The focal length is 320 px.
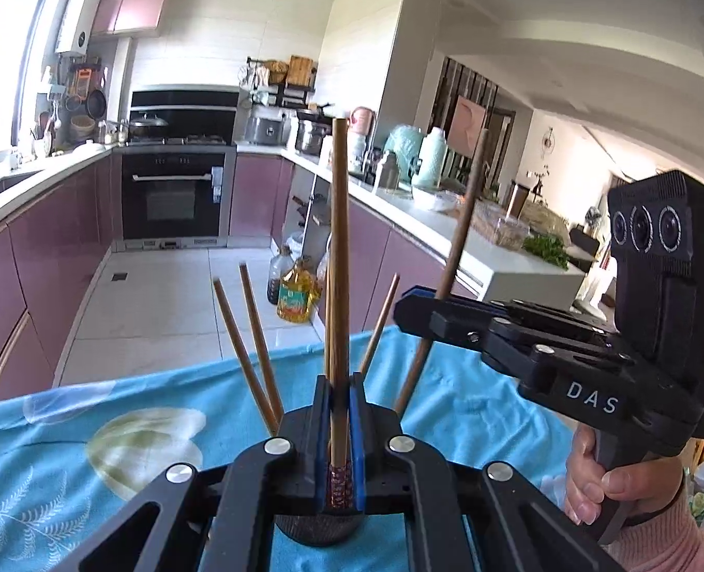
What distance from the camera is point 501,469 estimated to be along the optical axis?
6.5 cm

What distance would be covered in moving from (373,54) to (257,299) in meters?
1.679

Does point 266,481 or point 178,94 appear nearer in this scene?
point 266,481

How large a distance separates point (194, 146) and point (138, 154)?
40.6 cm

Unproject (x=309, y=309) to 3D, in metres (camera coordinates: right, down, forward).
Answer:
(-0.230, 0.127, 1.720)

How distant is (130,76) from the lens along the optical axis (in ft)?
5.497

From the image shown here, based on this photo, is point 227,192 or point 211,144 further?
point 227,192

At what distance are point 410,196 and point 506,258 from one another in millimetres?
566

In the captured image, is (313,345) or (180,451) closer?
(180,451)

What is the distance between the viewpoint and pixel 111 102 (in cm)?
166.6

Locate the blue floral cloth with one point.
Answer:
(49, 460)

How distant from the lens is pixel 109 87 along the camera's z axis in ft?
5.250

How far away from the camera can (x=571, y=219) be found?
4.022 meters

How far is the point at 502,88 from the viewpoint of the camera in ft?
11.190

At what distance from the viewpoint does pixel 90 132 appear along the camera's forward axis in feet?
5.281

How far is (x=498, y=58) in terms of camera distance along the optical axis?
254.8cm

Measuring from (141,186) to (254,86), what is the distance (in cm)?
123.9

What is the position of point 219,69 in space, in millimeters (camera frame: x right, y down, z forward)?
(-1059, -1818, 2018)
